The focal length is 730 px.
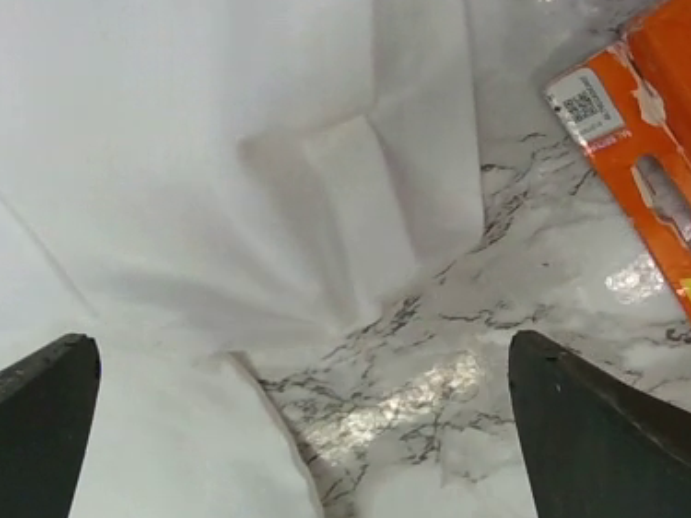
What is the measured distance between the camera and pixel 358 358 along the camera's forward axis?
0.800ft

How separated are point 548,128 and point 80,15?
0.493 ft

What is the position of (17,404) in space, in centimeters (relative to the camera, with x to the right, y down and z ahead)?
(-5.1, 2.3, 11.1)

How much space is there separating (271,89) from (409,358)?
0.098 metres

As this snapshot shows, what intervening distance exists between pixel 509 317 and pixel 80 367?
0.454 ft

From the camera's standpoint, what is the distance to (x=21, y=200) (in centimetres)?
25.0

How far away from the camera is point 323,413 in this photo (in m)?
0.252

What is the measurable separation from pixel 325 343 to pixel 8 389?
142 millimetres

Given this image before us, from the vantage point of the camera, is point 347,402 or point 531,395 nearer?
point 531,395

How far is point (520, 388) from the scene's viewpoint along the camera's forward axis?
142 millimetres

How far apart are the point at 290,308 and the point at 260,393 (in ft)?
0.112

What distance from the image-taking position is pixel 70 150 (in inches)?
9.50

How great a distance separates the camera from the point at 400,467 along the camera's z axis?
25.3 centimetres

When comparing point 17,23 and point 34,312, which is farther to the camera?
point 34,312

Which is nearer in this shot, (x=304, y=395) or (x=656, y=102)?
(x=656, y=102)

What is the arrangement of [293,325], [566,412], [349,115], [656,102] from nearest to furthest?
[566,412] → [656,102] → [349,115] → [293,325]

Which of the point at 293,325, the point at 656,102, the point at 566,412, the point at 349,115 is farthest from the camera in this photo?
the point at 293,325

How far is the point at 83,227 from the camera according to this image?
0.248m

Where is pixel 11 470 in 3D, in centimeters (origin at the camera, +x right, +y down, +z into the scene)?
(-5.1, 3.2, 10.8)

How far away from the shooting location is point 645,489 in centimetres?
8.6

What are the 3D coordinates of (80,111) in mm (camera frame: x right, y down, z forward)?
(-88, -49, 237)

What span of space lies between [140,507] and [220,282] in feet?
0.328

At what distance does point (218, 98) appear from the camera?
22.8 cm
